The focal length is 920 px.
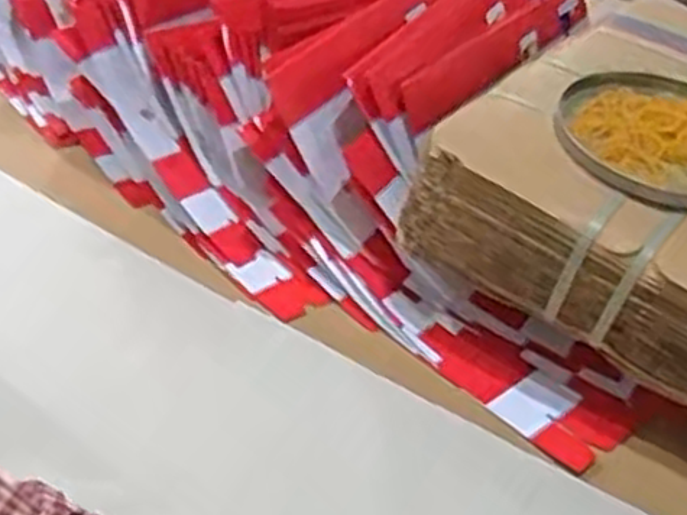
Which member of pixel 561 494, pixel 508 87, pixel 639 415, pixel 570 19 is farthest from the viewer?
pixel 570 19

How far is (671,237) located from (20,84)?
72.6 centimetres

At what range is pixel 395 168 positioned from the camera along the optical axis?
76.9 cm

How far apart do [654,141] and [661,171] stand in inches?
1.27

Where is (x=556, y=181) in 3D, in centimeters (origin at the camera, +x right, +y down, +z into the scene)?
(15.4, -5.5, 66.6)

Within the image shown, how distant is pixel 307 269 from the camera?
80.7cm

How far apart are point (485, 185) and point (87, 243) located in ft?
1.27

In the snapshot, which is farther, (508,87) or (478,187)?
(508,87)

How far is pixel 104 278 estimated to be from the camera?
828 mm

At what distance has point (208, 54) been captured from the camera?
851mm

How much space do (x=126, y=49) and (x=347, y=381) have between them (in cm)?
38.7

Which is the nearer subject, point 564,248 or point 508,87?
point 564,248

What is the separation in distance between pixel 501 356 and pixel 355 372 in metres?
0.12

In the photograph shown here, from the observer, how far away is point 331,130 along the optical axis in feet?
2.54

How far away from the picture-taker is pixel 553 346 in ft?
2.43

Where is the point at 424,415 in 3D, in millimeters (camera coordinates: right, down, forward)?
(59, 115, 673)

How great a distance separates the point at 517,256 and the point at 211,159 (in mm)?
325

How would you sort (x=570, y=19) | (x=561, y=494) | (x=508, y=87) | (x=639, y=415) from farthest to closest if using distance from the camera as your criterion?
(x=570, y=19) → (x=508, y=87) → (x=639, y=415) → (x=561, y=494)

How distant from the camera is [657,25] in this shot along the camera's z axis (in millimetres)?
900

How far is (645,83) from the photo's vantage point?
2.497 ft

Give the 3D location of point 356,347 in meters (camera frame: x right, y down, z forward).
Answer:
(0.010, 0.072, 0.738)

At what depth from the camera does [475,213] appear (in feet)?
2.21

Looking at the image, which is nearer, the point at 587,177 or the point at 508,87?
the point at 587,177
